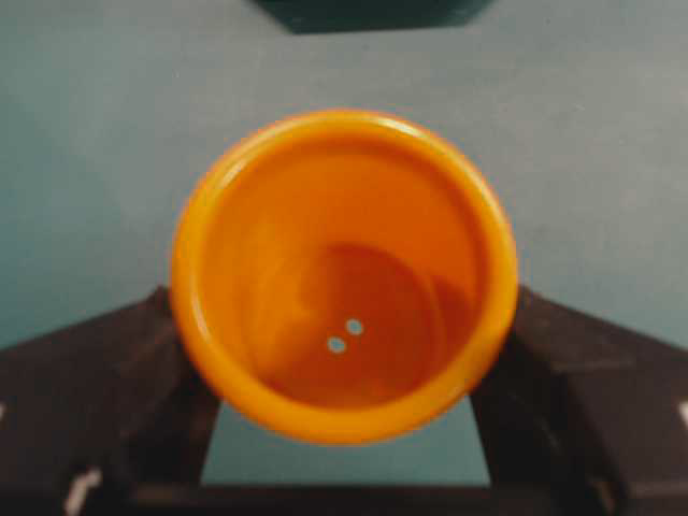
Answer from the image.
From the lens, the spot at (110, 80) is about 23.3 centimetres away.
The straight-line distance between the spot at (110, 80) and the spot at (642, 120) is 17.7 centimetres.
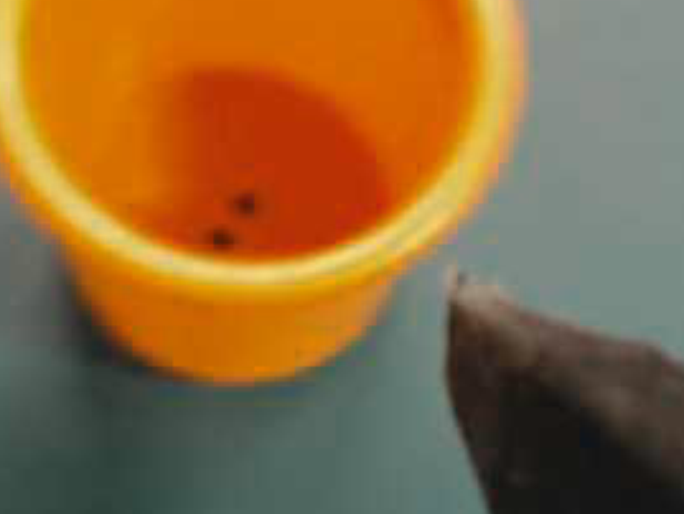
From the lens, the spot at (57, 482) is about 19.2 centimetres away.
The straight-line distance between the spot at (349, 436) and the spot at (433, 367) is 1.4 centimetres.
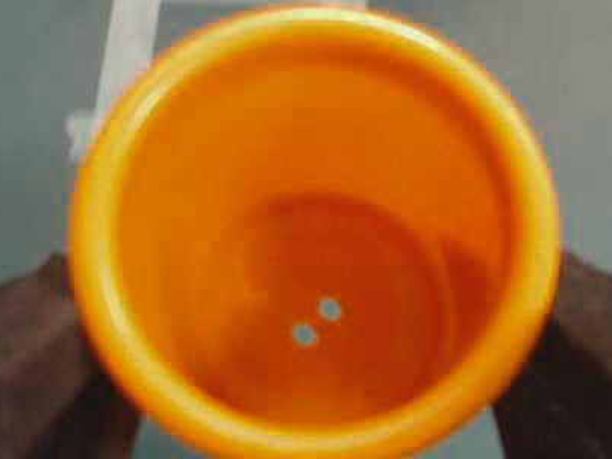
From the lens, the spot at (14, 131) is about 20.1 centimetres away.
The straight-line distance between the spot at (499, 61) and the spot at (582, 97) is 2.0 centimetres.
